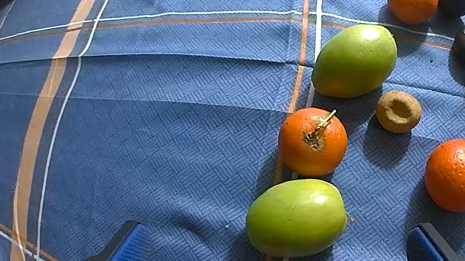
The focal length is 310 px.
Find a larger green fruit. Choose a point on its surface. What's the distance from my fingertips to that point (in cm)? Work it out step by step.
Where the fingertips would meet: pixel (274, 212), depth ~ 13.1 cm
Larger green fruit: pixel (296, 217), depth ~ 14.1 cm
Ahead = object depth - fingertip depth = 14.1 - 13.1 = 1.0 cm
Right of the fingertips ~ 1.0 cm
Down from the fingertips ~ 0.5 cm
Distance = sqrt(ahead**2 + right**2 + down**2) = sqrt(1.0**2 + 1.0**2 + 0.5**2) = 1.5 cm
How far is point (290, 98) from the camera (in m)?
0.195
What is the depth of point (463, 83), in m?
0.181
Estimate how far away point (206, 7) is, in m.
0.228
